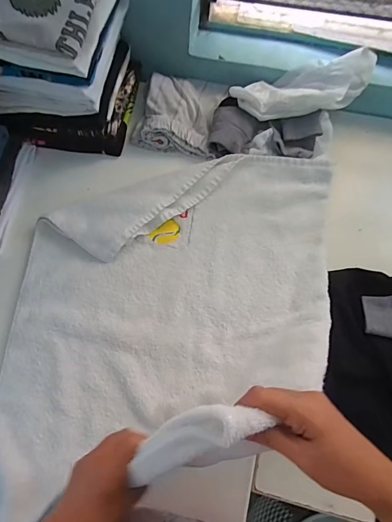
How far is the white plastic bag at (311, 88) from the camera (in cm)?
62.0
